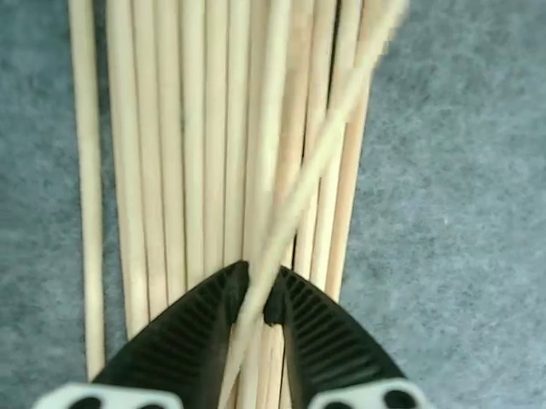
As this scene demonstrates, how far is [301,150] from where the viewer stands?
4.59 inches

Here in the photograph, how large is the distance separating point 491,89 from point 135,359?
0.408ft

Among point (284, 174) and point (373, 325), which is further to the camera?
point (373, 325)

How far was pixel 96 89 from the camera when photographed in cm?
11.4

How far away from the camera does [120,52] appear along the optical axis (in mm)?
108

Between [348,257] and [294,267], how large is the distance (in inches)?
0.75

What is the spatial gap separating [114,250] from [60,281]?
0.023m

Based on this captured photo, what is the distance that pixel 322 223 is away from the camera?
0.129 m

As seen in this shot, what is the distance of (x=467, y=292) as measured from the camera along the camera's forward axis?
0.140 metres

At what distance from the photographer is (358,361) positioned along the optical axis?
0.085 m

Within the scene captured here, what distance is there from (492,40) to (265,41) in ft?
0.224

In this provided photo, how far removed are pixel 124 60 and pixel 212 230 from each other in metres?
0.055

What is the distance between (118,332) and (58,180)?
2.29 inches

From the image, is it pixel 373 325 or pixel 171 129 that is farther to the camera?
pixel 373 325

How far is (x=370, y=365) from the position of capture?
0.084 m

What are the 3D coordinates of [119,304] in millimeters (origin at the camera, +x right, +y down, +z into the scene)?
(-58, 35, 137)

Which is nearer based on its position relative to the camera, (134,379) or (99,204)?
(134,379)

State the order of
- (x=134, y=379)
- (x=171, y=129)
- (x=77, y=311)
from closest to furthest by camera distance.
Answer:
(x=134, y=379), (x=171, y=129), (x=77, y=311)

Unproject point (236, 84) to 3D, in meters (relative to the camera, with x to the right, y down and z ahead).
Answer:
(-0.013, -0.034, 0.109)

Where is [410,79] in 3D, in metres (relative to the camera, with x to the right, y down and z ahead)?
(0.039, -0.038, 0.118)

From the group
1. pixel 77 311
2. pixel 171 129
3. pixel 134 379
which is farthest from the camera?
pixel 77 311

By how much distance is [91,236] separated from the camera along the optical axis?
12.5cm

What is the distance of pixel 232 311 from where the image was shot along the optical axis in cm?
11.3
